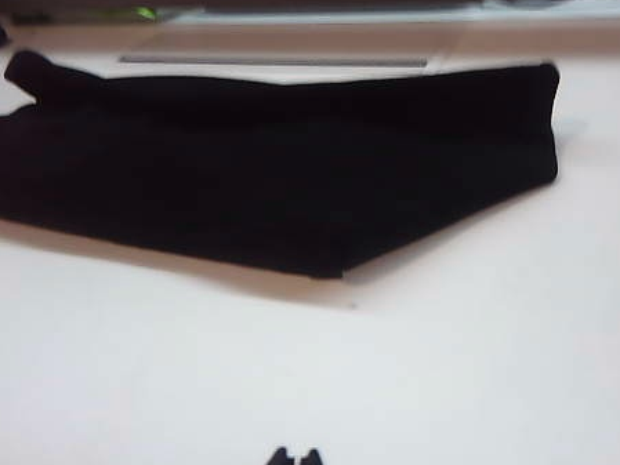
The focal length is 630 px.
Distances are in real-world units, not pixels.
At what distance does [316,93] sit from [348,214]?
138 mm

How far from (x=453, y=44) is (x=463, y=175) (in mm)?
299

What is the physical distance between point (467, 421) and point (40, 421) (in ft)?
0.628

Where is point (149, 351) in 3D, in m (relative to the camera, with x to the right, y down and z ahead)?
(-0.080, 0.060, 0.325)

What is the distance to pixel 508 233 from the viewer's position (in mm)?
358

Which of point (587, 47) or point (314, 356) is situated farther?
point (587, 47)

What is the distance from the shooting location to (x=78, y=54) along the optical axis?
0.790 metres

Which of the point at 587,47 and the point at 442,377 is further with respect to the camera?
the point at 587,47

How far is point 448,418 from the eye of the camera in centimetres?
26.0

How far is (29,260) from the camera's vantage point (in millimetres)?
414

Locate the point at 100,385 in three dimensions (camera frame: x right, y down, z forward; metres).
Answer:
(-0.100, 0.073, 0.310)

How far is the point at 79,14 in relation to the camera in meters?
0.912

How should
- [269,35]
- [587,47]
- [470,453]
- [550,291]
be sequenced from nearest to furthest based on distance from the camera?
[470,453] → [550,291] → [587,47] → [269,35]

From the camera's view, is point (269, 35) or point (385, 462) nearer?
point (385, 462)

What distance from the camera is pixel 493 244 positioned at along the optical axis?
35.1 cm

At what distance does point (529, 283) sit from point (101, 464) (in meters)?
0.218

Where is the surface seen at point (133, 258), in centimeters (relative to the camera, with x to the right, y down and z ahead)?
(-10.8, 1.6, 39.6)

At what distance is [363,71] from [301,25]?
0.189 m

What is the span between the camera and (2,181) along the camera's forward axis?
44.5 cm

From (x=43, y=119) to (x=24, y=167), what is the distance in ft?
0.314

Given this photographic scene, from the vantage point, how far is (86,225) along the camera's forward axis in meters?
0.422

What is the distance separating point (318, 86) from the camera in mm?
452

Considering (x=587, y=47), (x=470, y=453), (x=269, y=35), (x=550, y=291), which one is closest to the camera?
(x=470, y=453)
